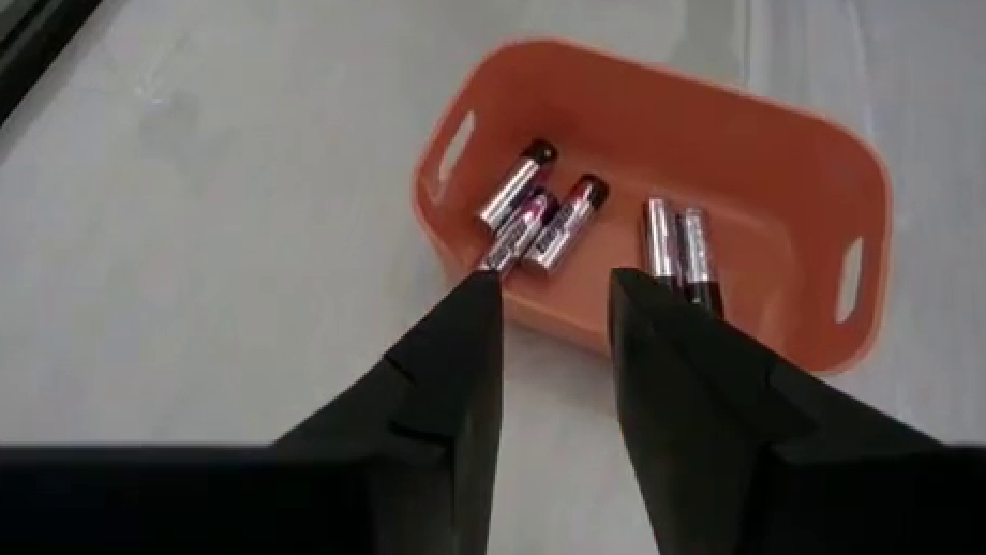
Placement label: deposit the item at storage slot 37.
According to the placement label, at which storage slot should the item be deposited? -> Storage slot 37
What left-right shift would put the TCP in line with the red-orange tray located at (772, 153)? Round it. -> Right by 10 cm.
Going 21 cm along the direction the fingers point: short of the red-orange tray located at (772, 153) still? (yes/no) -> No.
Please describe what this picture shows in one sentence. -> Two dark gripper fingers are positioned near an orange plastic basket that holds five cylindrical batteries and rests on a pale surface.
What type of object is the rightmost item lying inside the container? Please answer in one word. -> Battery
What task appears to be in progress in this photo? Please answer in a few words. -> Handling batteries in a basket
